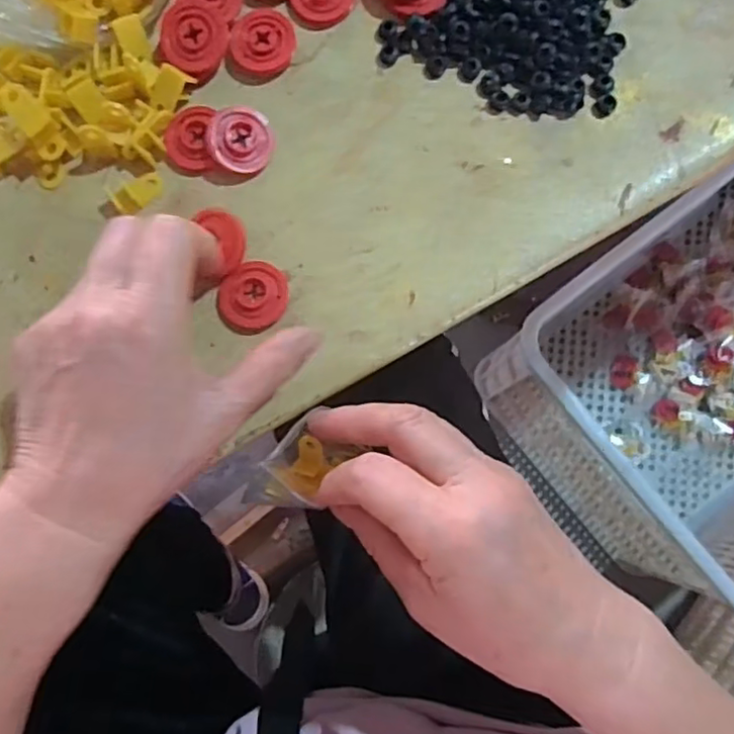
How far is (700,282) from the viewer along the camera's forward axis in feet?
3.426

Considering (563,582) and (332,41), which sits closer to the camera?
(563,582)

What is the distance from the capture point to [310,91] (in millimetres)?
327

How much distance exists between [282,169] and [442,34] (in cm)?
10.2

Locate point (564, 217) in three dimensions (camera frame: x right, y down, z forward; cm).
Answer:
(9.2, -7.1, 32.0)

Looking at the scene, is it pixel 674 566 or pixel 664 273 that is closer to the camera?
pixel 674 566

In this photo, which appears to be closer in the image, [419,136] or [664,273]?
[419,136]

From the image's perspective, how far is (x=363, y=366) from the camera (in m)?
0.304

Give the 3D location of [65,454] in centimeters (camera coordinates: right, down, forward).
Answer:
(-11.5, 3.3, 23.1)

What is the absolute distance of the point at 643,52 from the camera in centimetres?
33.3

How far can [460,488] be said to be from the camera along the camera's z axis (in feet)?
0.796

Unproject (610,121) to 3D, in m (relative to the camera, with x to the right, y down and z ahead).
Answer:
(0.115, -0.118, 0.327)

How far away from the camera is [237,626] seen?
0.763 meters

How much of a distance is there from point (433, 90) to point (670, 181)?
12.1cm

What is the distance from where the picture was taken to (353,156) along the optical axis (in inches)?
12.67

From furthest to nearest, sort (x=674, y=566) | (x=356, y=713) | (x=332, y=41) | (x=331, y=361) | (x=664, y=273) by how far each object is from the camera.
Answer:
1. (x=664, y=273)
2. (x=674, y=566)
3. (x=356, y=713)
4. (x=332, y=41)
5. (x=331, y=361)

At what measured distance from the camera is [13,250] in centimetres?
31.0

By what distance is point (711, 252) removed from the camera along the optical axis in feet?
3.504

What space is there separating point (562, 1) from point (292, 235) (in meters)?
0.168

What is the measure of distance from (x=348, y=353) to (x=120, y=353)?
0.356 feet

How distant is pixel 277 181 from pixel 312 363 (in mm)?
94

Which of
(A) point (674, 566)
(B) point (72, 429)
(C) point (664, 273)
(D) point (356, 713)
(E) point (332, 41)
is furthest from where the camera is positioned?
(C) point (664, 273)

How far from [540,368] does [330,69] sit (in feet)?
1.548
